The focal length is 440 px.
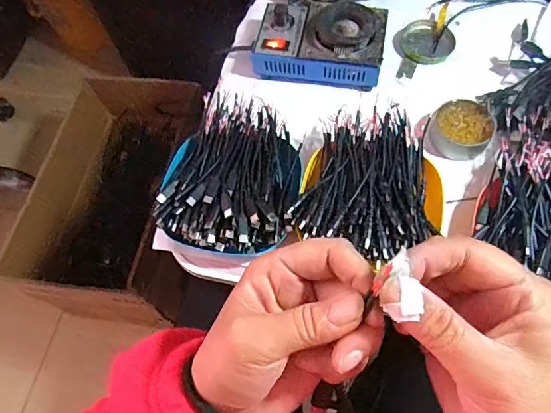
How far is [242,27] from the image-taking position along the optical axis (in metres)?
0.59

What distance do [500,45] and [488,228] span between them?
280 mm

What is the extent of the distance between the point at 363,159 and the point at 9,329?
41.50 inches

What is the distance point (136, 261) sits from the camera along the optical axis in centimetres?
72.8

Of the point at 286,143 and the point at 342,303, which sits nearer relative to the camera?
the point at 342,303

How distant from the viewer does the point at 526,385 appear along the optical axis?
180mm

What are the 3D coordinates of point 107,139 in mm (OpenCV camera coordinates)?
(-370, -149, 997)

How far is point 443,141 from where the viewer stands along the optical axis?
1.554 ft

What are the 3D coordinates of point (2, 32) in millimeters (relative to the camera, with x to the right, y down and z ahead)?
(-767, -489, 1287)

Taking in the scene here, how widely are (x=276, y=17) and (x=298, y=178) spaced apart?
0.22 metres

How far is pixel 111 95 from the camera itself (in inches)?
37.62

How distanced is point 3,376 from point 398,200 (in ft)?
3.77

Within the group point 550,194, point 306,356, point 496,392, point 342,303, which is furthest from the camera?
point 550,194

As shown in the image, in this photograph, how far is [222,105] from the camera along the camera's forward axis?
18.62 inches

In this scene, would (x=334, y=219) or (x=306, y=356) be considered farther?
(x=334, y=219)

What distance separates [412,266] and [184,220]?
26.2cm

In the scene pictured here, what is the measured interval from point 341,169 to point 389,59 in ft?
0.66

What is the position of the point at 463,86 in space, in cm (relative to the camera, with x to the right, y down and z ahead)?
(22.7, -14.5, 52.5)

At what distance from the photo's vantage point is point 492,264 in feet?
0.65

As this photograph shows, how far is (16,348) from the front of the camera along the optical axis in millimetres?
1113

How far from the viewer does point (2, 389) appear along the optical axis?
1141mm

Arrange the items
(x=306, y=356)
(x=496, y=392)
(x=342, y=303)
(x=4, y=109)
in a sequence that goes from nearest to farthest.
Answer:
(x=496, y=392) < (x=342, y=303) < (x=306, y=356) < (x=4, y=109)

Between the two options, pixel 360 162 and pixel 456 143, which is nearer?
pixel 360 162
